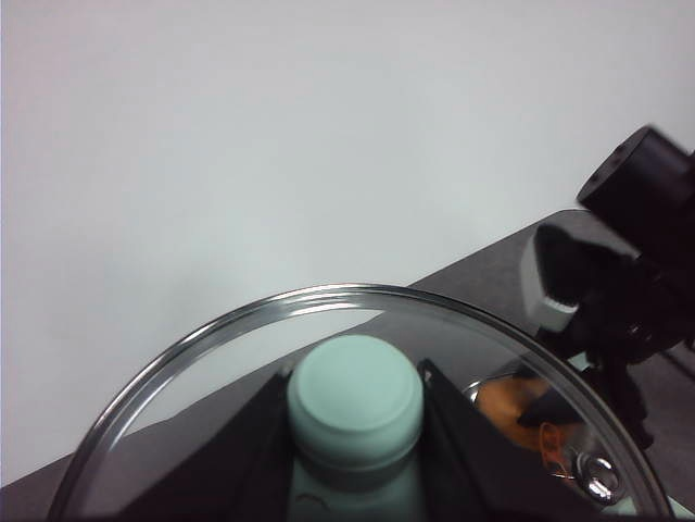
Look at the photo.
What's the distance from my viewpoint to the spot at pixel (x=15, y=397)?
a: 23 inches
b: 40 inches
a
Is the spot at pixel (x=546, y=61) less than 20 inches away from where the picture was taken?
a: Yes
b: No
b
Depth of the spot at pixel (x=307, y=145) from the viewer?
a: 54 inches
b: 27 inches
b
Distance of the spot at pixel (x=266, y=133) from camera < 40 inches?
a: Yes
b: No
a
Which is further into the scene, the spot at pixel (x=92, y=189) or the spot at pixel (x=165, y=287)?
a: the spot at pixel (x=92, y=189)
b: the spot at pixel (x=165, y=287)
b
Tell me the distance from the viewpoint to the spot at pixel (x=151, y=83).
a: 36 inches
b: 12 inches
c: 21 inches
d: 62 inches
c
In three-dimensional space, how far apart are the spot at pixel (x=92, y=189) and the spot at pixel (x=307, y=145)?
a: 3 inches
b: 11 inches
c: 22 inches
d: 5 inches
b
